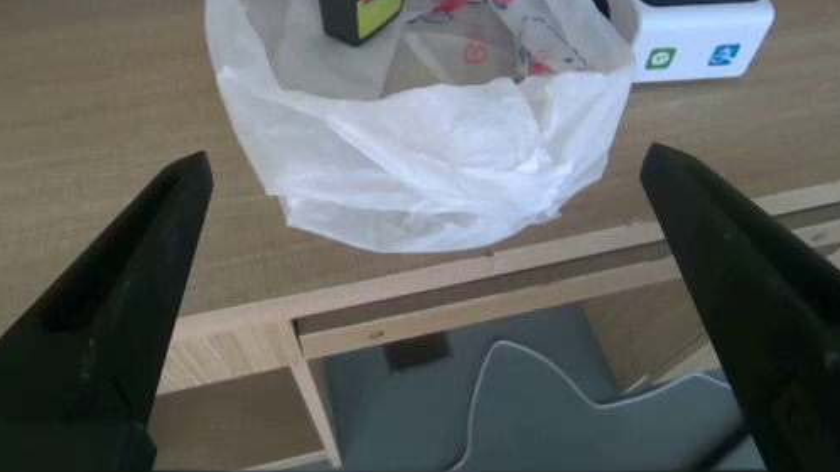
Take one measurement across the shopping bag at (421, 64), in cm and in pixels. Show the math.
Real size ≈ 21.6 cm
Opposite edges: (213, 64), (635, 64)
Apparent size = 635 − 213 = 422 px
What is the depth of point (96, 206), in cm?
32.4
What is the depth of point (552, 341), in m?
0.973
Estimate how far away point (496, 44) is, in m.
0.396
